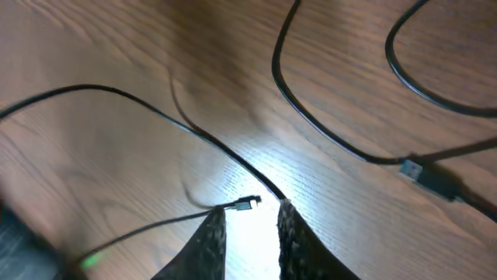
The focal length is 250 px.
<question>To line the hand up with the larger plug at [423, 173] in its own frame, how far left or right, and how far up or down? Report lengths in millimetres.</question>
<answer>right 137mm and down 34mm</answer>
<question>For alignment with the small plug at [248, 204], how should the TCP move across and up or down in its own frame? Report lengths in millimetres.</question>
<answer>right 2mm and down 101mm</answer>
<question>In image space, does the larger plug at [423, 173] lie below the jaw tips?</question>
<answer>no</answer>
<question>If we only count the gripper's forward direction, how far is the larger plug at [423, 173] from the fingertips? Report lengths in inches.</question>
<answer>about 3.7in</answer>
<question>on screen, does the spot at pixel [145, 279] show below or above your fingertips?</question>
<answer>below</answer>
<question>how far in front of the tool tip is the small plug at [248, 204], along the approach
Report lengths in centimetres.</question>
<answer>about 14.1cm</answer>
